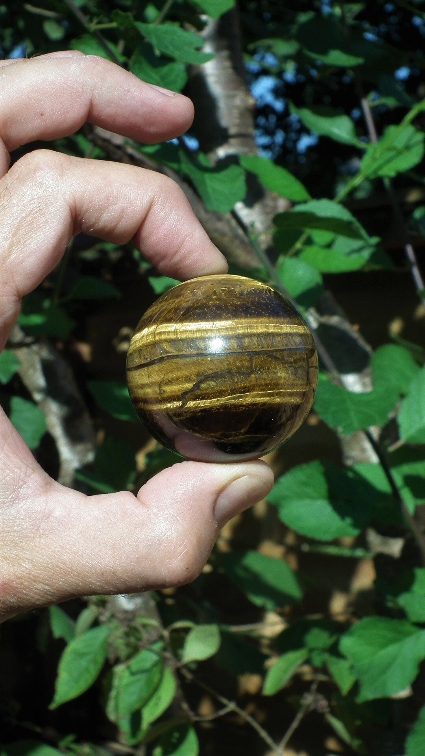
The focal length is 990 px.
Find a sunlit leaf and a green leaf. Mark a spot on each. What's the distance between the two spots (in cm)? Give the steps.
Sunlit leaf: pixel (80, 664), depth ≈ 45.1 cm
Green leaf: pixel (322, 501), depth ≈ 40.5 cm
Offset across the image ≈ 13.2 cm
Depth offset = 45.1 - 40.5 = 4.6 cm
Total distance = sqrt(offset across the image^2 + depth offset^2) = sqrt(13.2^2 + 4.6^2) = 14.0 cm
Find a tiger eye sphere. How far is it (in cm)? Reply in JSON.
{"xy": [222, 369], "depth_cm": 28.3}
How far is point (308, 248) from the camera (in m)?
0.421
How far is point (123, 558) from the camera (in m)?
0.286
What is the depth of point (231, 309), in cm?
28.7
